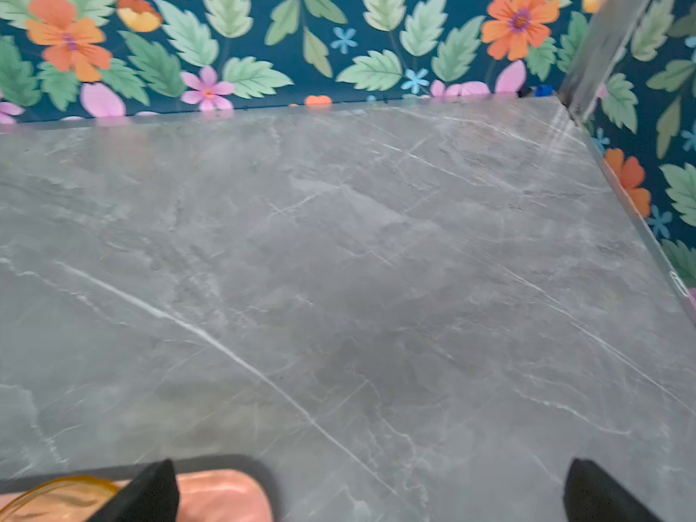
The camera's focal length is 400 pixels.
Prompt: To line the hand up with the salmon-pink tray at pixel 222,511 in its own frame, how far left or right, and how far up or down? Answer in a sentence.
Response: The gripper should go 9.2 centimeters left and 16.5 centimeters down.

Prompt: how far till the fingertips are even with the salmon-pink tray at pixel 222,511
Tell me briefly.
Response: 9.7 centimeters in the pointing direction.

